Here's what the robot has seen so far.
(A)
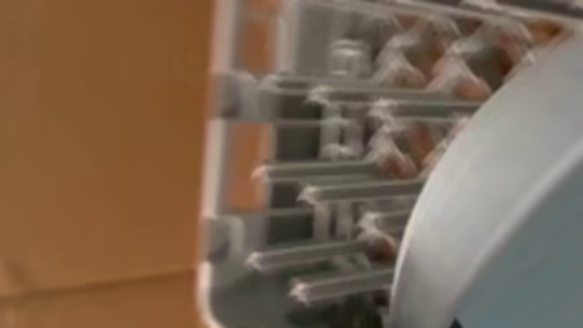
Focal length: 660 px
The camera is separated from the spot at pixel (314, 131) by four hundred seventy millimetres.
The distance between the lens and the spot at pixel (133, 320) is six hundred sixty-four millimetres.
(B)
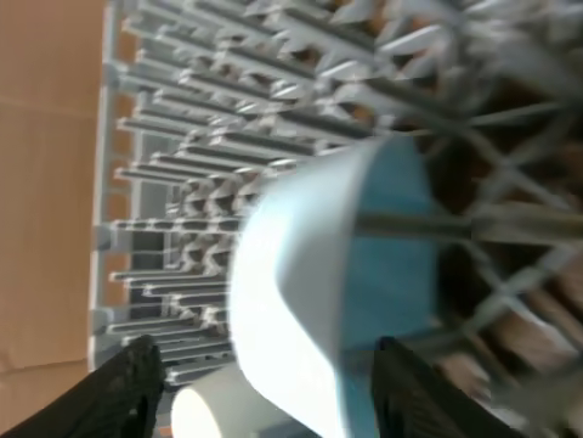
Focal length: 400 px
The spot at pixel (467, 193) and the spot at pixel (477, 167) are thirteen millimetres apart.
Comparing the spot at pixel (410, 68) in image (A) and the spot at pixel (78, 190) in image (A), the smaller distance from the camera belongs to the spot at pixel (410, 68) in image (A).
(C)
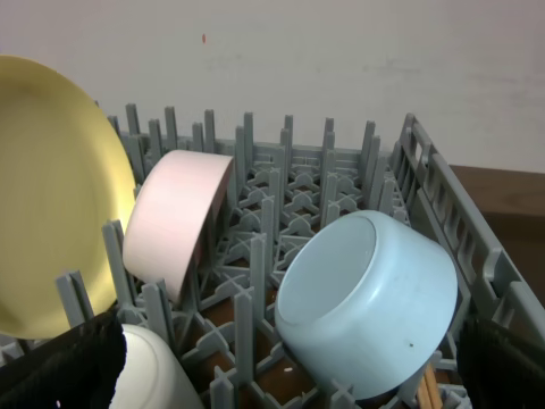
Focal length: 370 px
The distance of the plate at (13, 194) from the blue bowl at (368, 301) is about two hundred thirty-seven millimetres.
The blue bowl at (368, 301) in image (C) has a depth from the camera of one hundred eighty-three millimetres.
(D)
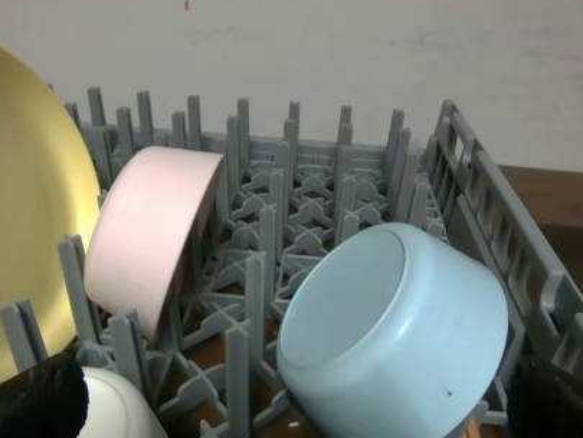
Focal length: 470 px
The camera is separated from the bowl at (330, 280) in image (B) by one hundred twenty-seven millimetres.
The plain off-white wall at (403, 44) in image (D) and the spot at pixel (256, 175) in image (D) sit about two hundred thirty-five millimetres from each other.
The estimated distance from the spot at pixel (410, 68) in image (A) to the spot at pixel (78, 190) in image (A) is three hundred forty-two millimetres.
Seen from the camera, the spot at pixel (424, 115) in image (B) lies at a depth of one hundred ninety millimetres.
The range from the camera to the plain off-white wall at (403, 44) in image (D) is five hundred forty-one millimetres.
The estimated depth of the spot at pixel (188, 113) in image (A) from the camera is six hundred thirty-eight millimetres.
